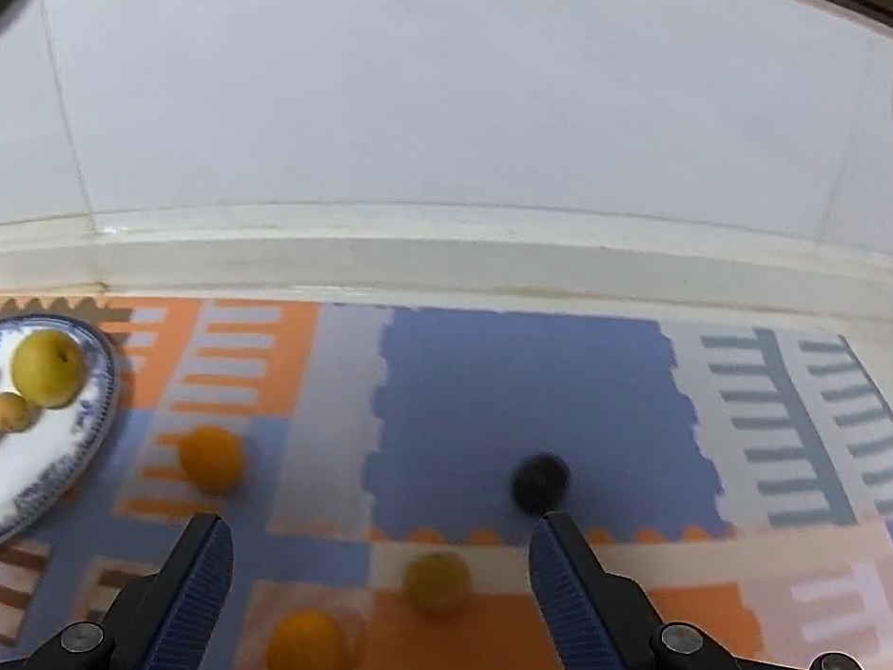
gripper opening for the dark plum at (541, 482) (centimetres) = 2.8
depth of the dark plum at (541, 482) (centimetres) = 26.4
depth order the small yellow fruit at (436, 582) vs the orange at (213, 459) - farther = orange
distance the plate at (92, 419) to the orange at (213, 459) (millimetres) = 93
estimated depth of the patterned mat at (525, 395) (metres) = 0.336
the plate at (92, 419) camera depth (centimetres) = 31.1
